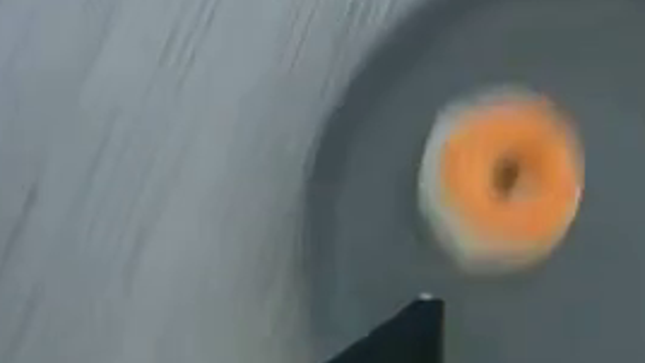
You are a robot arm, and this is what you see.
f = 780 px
depth from camera for pixel (200, 304)
Reply in plain English. Answer: Looking through the camera, pixel (200, 304) is about 9.8 inches away.
What is the distance between the camera and pixel (581, 347)? Reply in plain English. Answer: From where the picture was taken, pixel (581, 347) is about 9.6 inches away.
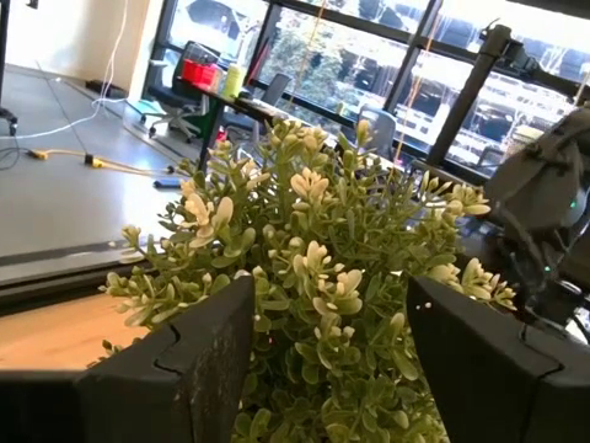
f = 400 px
depth from camera for pixel (471, 149)
Reply in plain English. Answer: Looking through the camera, pixel (471, 149) is about 129.9 inches away.
What is the distance between the camera and pixel (51, 359)? Reply in plain English. Answer: From where the picture was taken, pixel (51, 359) is about 10.9 inches away.
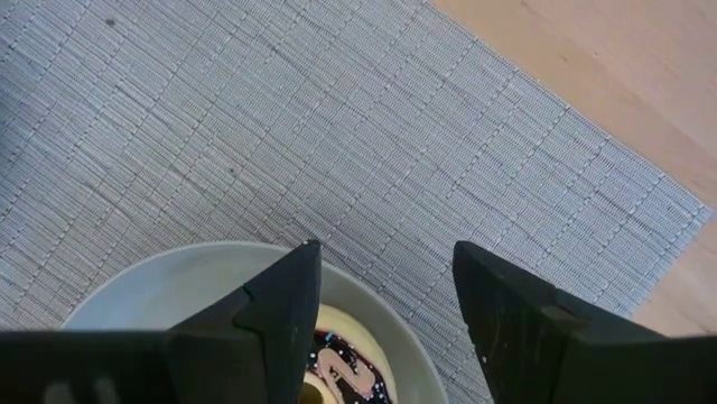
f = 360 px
depth from camera for pixel (163, 119)
Reply in plain English. Answer: Looking through the camera, pixel (163, 119) is about 7.0 inches away.
What is the distance between the camera and pixel (212, 269)? Reply in plain English. Answer: From where the picture was taken, pixel (212, 269) is about 6.5 inches away.
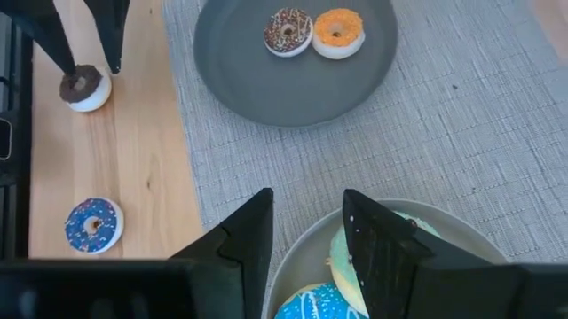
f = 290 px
depth from camera for pixel (508, 100)
Reply in plain English. Answer: Looking through the camera, pixel (508, 100) is about 10.2 inches away.
What is the distance between the camera and pixel (160, 28)? Reply in plain English. Answer: From where the picture was taken, pixel (160, 28) is about 12.5 inches away.
